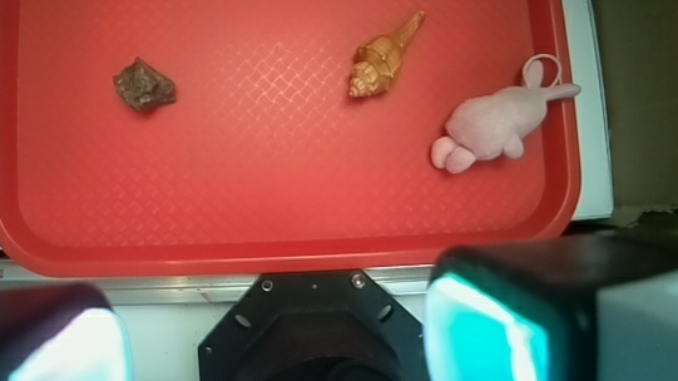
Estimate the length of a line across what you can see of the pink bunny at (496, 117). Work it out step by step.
Real size ≈ 4.1 cm
Edges: (475, 98), (523, 141)
Size in the image = √((523 − 475)² + (141 − 98)²) = 64 px
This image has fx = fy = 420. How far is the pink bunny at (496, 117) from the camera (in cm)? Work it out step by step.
Distance = focal length × real size ÷ size in the image = 420 × 4.1 ÷ 64 = 26.9 cm
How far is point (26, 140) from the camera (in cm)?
28.2
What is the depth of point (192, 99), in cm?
28.8
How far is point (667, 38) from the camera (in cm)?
24.3
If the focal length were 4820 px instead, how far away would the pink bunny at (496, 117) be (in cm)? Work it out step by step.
Distance = focal length × real size ÷ size in the image = 4820 × 4.1 ÷ 64 = 308.8 cm
